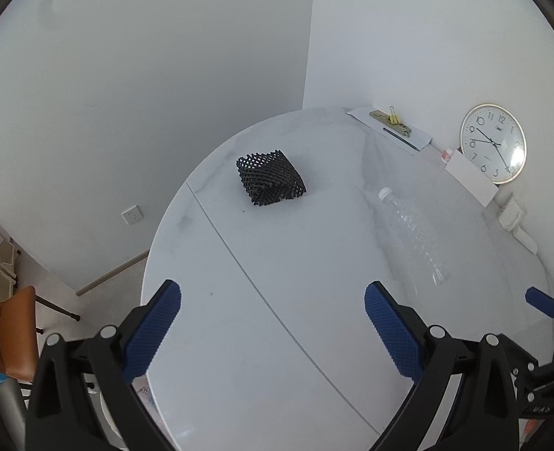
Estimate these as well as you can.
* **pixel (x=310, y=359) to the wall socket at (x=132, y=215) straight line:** 103.4 cm
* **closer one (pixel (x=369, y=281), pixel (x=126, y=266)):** pixel (x=369, y=281)
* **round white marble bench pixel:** (x=276, y=370)
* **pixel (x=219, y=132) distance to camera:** 96.6 cm
